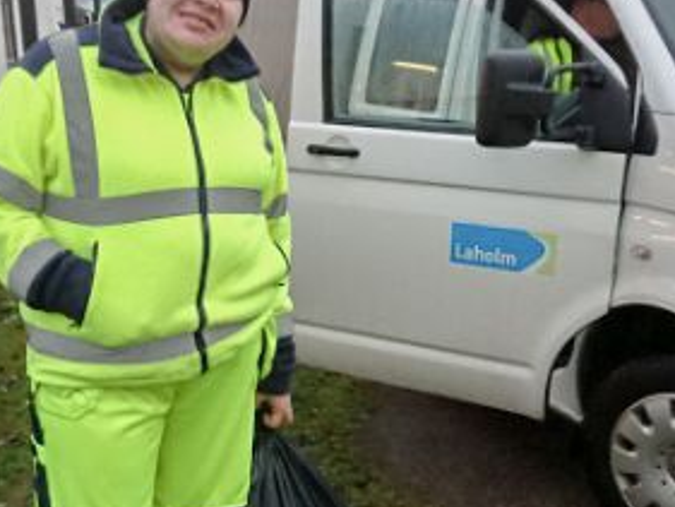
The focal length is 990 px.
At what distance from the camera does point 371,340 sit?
3.97 m

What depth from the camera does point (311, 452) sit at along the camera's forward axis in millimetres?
4259

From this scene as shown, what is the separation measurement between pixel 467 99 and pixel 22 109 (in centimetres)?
213

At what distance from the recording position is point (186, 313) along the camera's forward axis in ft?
6.81

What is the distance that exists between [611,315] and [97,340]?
205 centimetres

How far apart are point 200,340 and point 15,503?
2.07 m

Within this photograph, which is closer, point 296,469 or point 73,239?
point 73,239

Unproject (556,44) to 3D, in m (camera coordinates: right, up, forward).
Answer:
(0.76, 0.74, 3.63)

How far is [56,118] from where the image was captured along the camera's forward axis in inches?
78.9

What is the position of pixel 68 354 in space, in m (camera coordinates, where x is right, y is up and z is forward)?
(-0.57, -0.21, 2.04)

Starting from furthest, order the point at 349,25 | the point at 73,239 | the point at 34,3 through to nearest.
the point at 34,3 → the point at 349,25 → the point at 73,239

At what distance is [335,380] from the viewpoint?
5.18m

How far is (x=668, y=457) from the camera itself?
3292mm

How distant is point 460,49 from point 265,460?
1956mm

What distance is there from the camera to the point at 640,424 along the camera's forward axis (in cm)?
334

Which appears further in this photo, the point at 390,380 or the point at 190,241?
the point at 390,380

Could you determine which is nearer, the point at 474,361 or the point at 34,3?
the point at 474,361

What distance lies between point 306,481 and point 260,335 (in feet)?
1.58

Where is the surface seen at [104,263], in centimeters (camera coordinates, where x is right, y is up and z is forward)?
(-48, -2, 200)

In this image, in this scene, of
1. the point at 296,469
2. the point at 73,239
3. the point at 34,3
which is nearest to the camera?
the point at 73,239

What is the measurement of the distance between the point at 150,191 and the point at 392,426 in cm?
278

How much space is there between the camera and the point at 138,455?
2.10 m

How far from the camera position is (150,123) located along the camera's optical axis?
206cm
